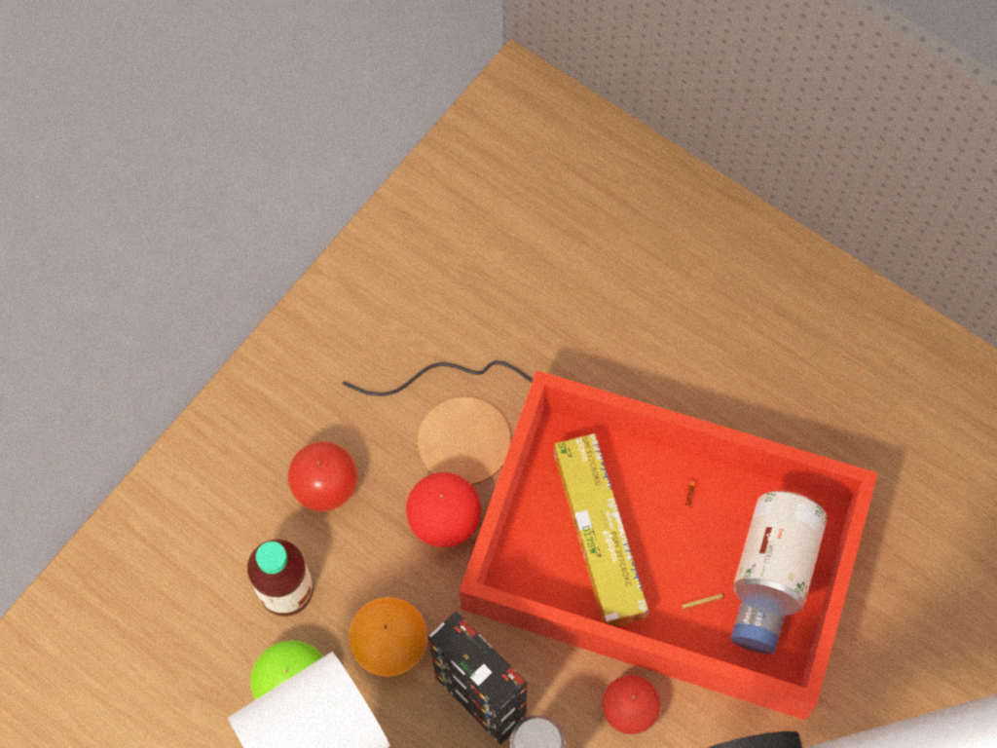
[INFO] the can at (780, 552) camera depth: 6 ft.
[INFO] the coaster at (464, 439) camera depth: 6 ft.
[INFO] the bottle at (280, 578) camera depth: 6 ft.
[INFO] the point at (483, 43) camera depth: 11 ft.
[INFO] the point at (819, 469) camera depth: 6 ft.
